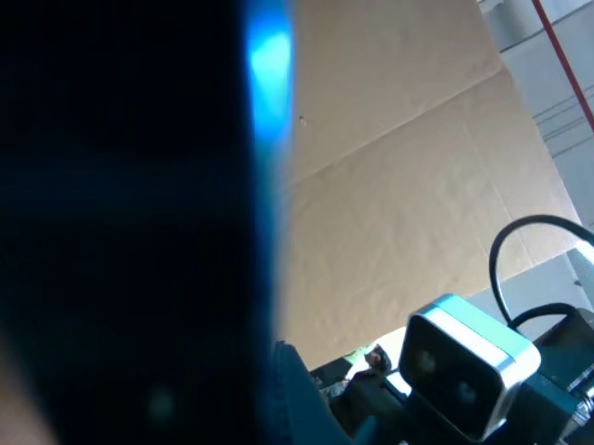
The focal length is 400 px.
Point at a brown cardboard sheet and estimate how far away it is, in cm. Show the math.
Position in the image: (423, 167)
Endpoints: (291, 182), (561, 182)
Span in pixels = 561 - 291 = 270 px
Actual span ≈ 54.5 cm
Distance = focal length · actual span / span in pixels = 400 · 54.5 / 270 = 80.7 cm
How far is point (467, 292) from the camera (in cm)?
86.3
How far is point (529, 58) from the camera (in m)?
2.60
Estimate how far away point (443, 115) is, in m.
0.81
